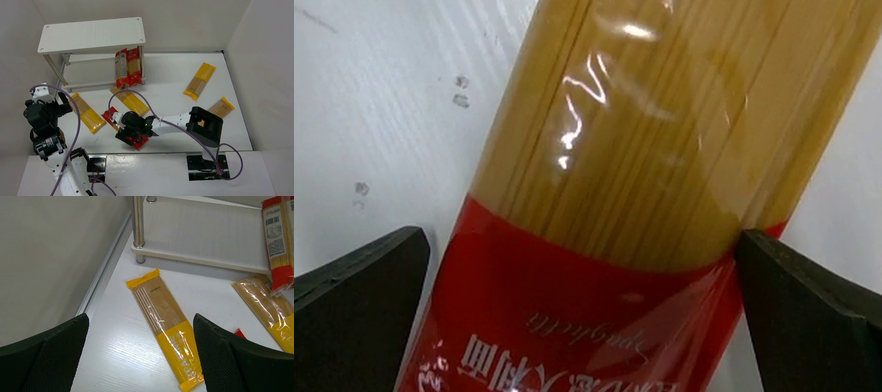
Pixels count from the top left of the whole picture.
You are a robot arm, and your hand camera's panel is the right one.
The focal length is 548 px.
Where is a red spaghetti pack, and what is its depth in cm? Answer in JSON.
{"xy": [674, 165], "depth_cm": 13.0}
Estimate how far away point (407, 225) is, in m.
0.147
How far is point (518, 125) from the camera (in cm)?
13.2
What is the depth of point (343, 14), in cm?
14.6
